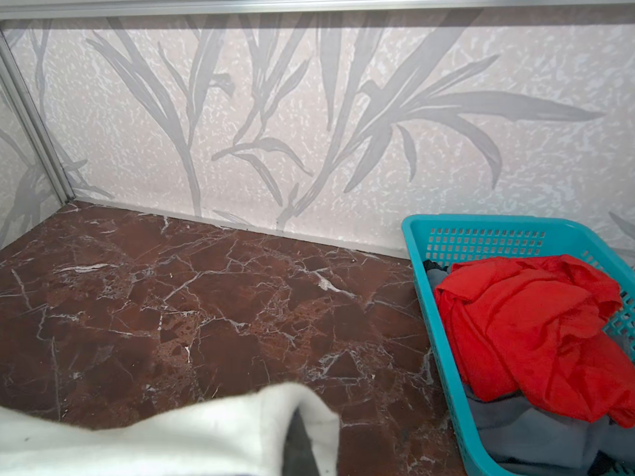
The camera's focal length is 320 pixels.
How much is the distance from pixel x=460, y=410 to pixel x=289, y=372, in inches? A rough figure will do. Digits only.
8

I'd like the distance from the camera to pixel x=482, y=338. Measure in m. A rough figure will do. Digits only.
0.39

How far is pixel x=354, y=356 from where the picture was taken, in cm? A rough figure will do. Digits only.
47

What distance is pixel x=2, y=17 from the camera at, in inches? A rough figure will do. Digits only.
21

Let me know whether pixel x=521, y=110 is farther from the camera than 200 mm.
yes

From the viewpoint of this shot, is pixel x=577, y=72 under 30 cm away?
no

